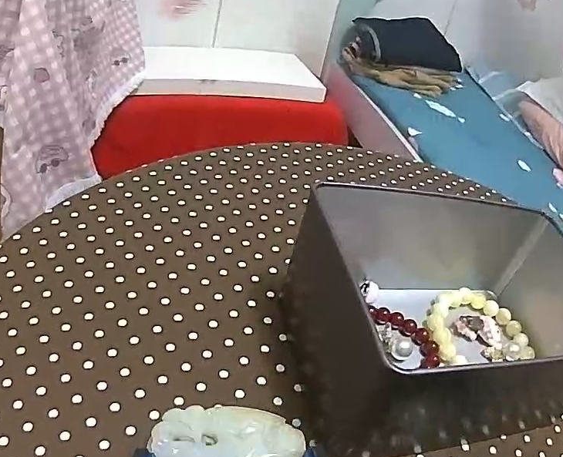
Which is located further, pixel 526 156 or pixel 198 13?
pixel 198 13

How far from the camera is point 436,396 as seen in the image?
0.147 metres

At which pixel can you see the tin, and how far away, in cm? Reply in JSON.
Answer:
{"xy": [493, 381], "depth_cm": 15.1}

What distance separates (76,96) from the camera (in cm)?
82.6

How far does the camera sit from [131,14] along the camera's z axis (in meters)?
1.178

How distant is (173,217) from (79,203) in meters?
0.058

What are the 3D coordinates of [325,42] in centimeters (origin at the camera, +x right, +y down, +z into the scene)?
(16.0, -65.8, 158.3)

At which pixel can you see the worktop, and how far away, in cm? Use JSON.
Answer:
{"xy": [77, 351], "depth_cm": 18.9}

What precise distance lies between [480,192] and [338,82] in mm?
1230

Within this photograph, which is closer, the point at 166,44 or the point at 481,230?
the point at 481,230

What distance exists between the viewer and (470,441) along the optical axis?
0.633 ft

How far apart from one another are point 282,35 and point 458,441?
154.5cm

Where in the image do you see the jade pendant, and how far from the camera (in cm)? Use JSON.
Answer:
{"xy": [229, 452], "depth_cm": 11.3}

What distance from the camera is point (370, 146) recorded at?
1339mm

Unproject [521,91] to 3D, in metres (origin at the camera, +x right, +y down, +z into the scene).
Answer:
(0.819, -0.512, 1.455)

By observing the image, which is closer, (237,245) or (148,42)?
(237,245)

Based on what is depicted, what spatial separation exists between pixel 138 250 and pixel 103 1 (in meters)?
0.922

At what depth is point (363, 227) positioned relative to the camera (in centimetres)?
21.9

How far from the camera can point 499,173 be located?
3.711ft

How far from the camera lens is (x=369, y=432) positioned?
0.156 m
